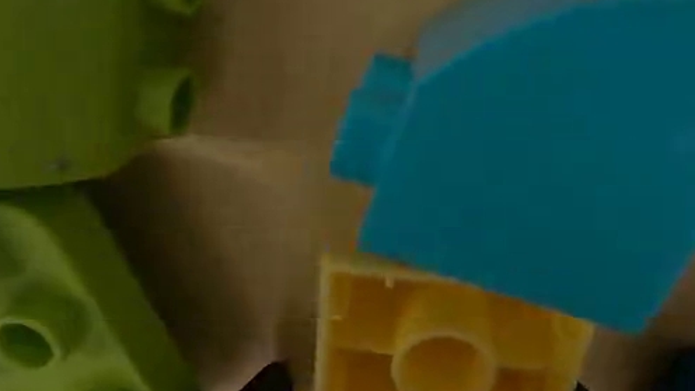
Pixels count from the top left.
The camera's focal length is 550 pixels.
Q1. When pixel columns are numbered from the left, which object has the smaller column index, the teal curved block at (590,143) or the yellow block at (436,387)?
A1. the yellow block

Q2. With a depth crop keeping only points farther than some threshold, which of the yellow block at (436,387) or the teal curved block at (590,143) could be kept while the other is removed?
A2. the yellow block

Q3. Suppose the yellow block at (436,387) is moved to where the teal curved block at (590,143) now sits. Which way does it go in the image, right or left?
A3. right

